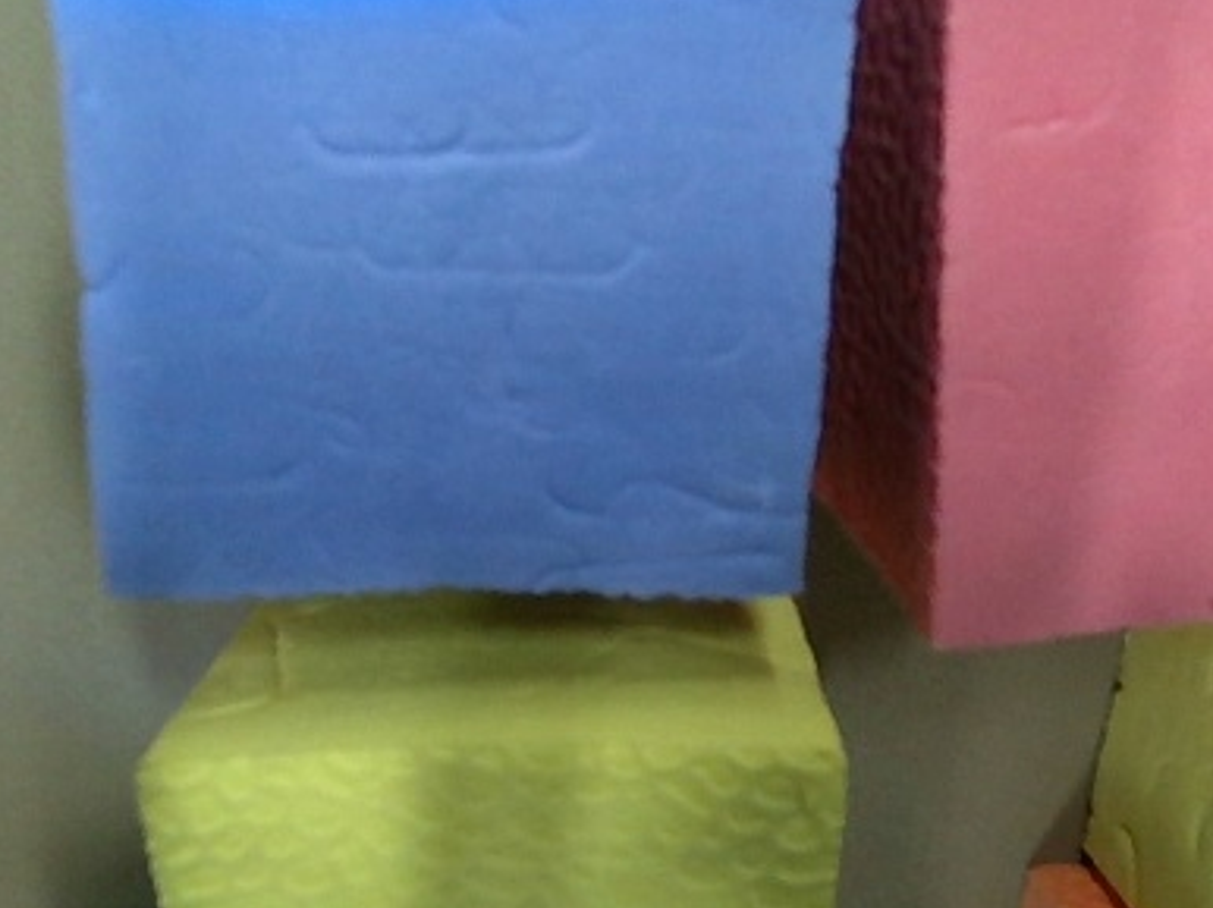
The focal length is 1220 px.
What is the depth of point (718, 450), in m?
0.10
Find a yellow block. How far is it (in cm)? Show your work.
Position in the image: (494, 856)
Opposite edges: (158, 889), (831, 889)
Span in the image = 831 - 158 = 673 px
Real span ≈ 5.8 cm
Distance from the camera = focal length * real span / span in the image = 1220 * 5.8 / 673 = 10.5 cm
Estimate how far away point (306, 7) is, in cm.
8.8
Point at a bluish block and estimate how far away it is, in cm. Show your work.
Position in the image: (460, 102)
Opposite edges: (70, 188), (831, 188)
Span in the image = 831 - 70 = 761 px
Real span ≈ 5.8 cm
Distance from the camera = focal length * real span / span in the image = 1220 * 5.8 / 761 = 9.3 cm
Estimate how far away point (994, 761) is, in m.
0.18
